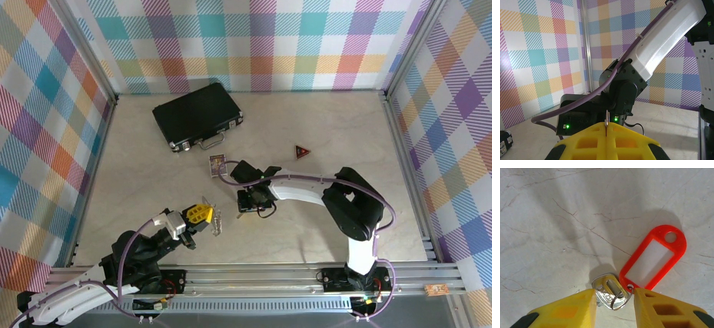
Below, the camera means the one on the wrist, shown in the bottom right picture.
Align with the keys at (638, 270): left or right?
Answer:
right
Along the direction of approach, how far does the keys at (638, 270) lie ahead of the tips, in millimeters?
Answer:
6
